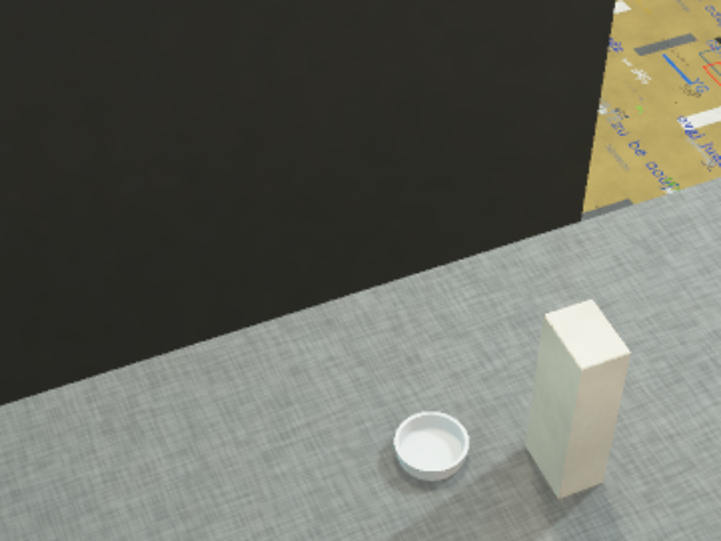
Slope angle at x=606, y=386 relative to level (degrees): 90
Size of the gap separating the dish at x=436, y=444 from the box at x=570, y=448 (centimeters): 4.0
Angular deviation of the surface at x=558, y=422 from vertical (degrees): 0
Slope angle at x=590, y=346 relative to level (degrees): 0
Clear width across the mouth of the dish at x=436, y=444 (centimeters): 4.6
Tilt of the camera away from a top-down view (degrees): 44
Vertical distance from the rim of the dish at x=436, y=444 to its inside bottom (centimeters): 1.1
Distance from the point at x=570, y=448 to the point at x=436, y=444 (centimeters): 10.8
